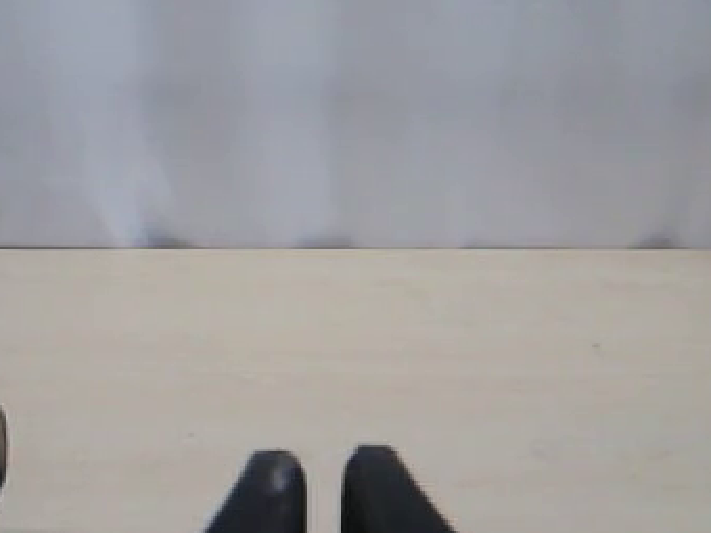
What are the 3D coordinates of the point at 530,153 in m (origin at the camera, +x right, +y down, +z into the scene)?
(0.117, -0.076, 0.708)

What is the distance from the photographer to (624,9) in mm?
665

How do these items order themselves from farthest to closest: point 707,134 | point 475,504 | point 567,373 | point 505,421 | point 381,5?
point 707,134 > point 381,5 > point 567,373 > point 505,421 > point 475,504

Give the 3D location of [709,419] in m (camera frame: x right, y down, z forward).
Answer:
(0.183, 0.079, 0.549)

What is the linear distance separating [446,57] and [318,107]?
0.088m

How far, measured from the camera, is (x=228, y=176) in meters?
0.699

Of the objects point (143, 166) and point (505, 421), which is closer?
point (505, 421)

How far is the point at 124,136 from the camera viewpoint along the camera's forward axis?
68.1 centimetres

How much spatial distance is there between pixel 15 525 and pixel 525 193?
0.418 metres

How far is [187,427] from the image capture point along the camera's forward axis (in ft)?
1.708

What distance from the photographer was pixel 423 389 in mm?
564

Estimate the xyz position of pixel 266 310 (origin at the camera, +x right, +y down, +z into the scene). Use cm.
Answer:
(-5.6, 2.7, 64.0)

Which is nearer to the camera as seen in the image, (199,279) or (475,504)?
(475,504)

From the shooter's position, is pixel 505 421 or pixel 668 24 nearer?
pixel 505 421

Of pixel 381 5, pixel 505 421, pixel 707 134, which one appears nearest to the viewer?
pixel 505 421

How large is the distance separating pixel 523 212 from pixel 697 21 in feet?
0.529

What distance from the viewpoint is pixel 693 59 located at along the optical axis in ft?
2.247

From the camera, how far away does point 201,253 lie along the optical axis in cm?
71.4

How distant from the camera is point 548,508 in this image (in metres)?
0.474

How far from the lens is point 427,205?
28.39 inches

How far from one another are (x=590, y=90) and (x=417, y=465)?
0.309m

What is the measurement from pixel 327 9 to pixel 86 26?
0.152 meters

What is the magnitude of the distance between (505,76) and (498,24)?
3.5 cm
